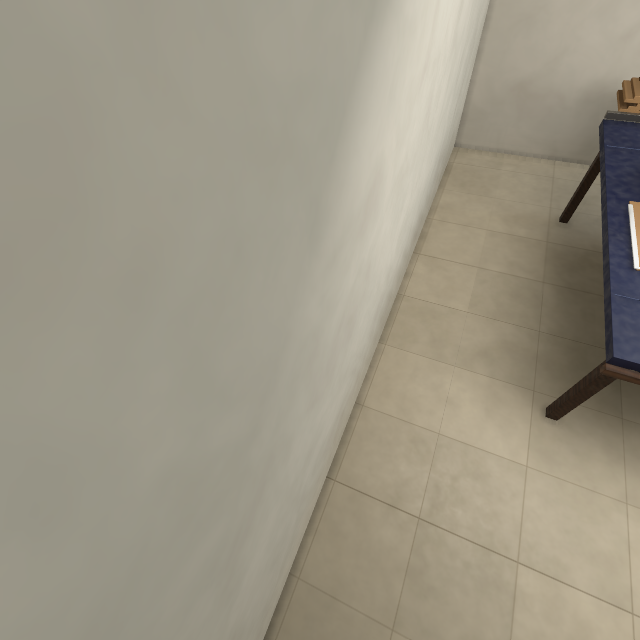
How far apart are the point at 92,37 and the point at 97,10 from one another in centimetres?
1.7

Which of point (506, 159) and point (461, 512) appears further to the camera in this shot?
point (506, 159)

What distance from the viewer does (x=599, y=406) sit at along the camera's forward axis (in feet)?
6.413

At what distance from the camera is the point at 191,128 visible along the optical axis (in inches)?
12.95

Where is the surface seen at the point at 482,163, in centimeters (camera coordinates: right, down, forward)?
(159.3, -153.4, 338.6)

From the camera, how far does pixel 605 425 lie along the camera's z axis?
6.212 feet

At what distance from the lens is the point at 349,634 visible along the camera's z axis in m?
1.480

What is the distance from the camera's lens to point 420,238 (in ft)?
9.334

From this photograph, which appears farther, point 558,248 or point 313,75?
point 558,248

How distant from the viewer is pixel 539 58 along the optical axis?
280.7 centimetres

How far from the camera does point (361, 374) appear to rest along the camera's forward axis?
1986 millimetres

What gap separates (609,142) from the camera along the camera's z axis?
2138 mm

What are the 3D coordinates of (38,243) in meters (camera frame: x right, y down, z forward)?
(-0.192, -0.052, 0.235)

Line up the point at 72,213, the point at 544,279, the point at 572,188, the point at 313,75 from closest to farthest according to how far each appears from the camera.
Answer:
1. the point at 72,213
2. the point at 313,75
3. the point at 544,279
4. the point at 572,188

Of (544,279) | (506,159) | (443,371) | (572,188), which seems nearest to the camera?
(443,371)

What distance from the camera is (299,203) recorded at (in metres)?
0.592

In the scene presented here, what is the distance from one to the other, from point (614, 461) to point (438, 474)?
906 mm

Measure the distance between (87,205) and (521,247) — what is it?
304.5 cm

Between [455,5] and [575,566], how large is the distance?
2.467m

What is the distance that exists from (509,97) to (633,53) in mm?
822

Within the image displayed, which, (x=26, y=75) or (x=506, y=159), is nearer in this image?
(x=26, y=75)

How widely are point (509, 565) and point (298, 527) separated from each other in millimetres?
984

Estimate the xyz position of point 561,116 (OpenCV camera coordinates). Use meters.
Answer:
(2.127, -1.793, 3.043)
